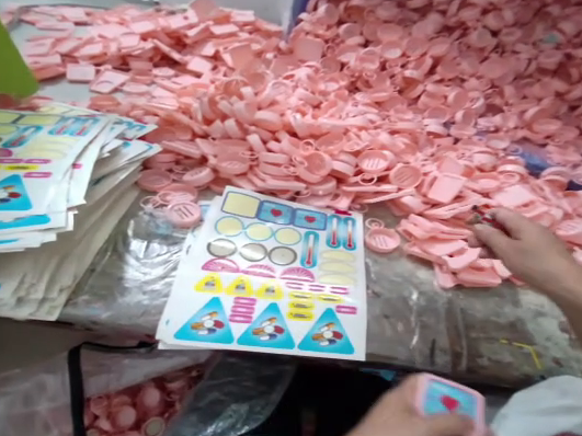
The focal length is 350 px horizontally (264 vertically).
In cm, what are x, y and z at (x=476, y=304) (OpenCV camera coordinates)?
(24.4, 15.0, 44.0)

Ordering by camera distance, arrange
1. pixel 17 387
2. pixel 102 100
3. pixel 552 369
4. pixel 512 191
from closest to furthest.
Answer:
pixel 552 369 < pixel 17 387 < pixel 512 191 < pixel 102 100

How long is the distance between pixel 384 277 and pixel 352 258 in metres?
0.054

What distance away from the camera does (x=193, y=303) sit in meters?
0.392

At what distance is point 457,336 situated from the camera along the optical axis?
0.400 meters

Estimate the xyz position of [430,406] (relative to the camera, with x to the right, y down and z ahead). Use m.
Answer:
(0.120, 0.214, 0.285)

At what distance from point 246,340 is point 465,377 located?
0.252 m

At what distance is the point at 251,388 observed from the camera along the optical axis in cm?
44.9

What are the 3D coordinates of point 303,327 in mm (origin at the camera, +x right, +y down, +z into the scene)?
(15, 161, 383)

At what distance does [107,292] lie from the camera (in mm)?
400

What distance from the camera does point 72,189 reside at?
0.368 metres

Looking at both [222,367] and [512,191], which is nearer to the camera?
[222,367]

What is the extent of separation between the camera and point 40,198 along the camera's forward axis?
1.157 ft

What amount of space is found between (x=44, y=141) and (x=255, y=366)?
18.13 inches

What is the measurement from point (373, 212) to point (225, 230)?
0.786ft

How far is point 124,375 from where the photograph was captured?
538mm

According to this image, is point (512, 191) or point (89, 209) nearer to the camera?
point (89, 209)

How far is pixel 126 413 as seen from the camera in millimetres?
650

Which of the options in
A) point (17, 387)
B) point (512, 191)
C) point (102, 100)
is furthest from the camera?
point (102, 100)

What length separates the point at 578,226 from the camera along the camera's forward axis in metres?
0.544

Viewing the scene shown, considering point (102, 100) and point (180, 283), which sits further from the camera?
point (102, 100)

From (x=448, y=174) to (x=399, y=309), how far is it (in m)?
0.276

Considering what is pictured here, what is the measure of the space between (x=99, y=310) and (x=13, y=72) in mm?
549
